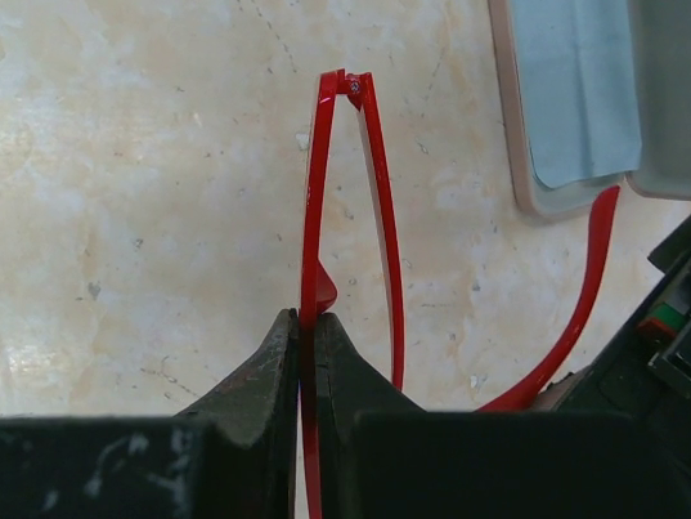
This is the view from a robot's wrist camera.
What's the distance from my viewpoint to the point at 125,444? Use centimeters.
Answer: 3.2 cm.
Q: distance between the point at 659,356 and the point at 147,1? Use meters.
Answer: 0.222 m.
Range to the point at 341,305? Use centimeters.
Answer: 26.4 cm.
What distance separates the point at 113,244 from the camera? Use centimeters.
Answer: 21.8 cm.
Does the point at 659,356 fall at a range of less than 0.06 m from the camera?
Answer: No.
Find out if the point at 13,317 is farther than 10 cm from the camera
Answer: Yes.
